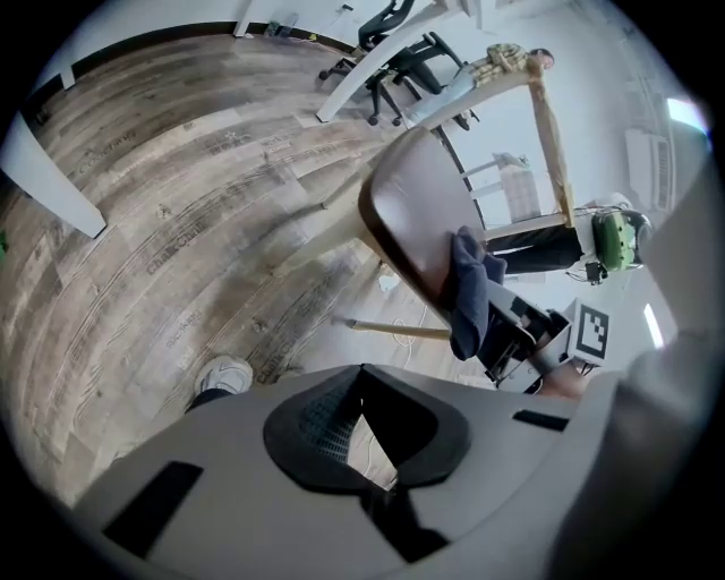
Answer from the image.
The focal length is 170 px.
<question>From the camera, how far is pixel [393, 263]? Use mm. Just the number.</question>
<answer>152</answer>
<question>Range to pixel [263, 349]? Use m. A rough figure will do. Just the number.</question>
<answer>0.42</answer>
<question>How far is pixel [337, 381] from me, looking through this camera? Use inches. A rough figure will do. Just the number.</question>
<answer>3</answer>
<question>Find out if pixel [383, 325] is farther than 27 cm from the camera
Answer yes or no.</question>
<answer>Yes.</answer>
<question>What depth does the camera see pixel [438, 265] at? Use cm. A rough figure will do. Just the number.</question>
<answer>17</answer>
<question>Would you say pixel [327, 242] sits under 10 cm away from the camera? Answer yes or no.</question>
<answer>No.</answer>
